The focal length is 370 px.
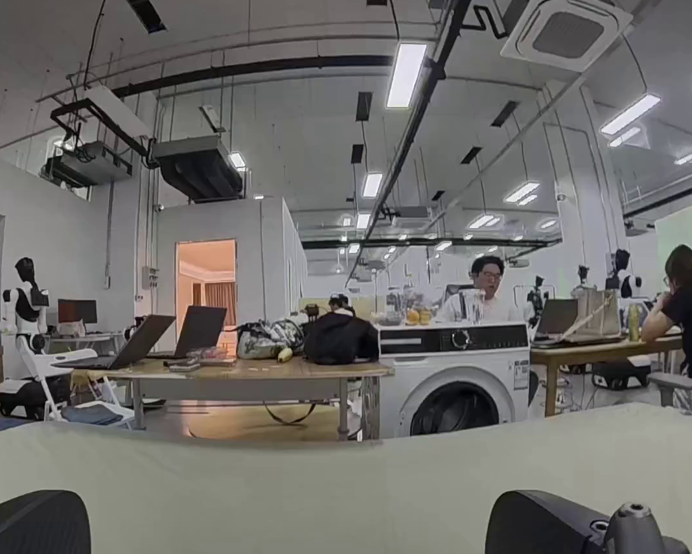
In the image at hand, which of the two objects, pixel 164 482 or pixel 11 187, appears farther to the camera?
pixel 11 187

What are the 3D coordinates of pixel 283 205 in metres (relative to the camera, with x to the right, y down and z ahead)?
(-1.085, -1.282, 6.440)

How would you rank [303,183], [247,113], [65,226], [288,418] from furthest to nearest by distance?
[303,183], [247,113], [65,226], [288,418]

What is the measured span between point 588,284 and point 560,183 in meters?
2.281

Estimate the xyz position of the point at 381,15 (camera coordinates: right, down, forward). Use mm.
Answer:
(676, -3843, 4626)

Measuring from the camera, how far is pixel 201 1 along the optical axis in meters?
3.899

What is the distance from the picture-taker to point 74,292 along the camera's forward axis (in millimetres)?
4454

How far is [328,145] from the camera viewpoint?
836.1 centimetres

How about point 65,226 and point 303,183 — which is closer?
point 65,226

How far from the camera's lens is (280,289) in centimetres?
615.4

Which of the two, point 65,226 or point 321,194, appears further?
point 321,194

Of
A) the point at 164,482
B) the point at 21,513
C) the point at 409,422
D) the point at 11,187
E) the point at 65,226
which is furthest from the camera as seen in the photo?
the point at 65,226

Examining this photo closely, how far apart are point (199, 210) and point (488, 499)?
6.458 meters

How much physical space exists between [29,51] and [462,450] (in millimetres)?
7002

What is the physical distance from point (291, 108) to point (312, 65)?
356.3 centimetres

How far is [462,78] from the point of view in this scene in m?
6.056

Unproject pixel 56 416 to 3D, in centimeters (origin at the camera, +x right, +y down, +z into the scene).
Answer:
(-136.4, 65.0, 128.7)

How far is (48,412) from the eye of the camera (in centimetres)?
128.4

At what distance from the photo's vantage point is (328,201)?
9.045 meters

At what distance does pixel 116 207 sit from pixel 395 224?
6132 millimetres

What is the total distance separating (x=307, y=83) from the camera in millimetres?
6214

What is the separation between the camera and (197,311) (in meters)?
1.334

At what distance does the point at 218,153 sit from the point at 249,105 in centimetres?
229.0
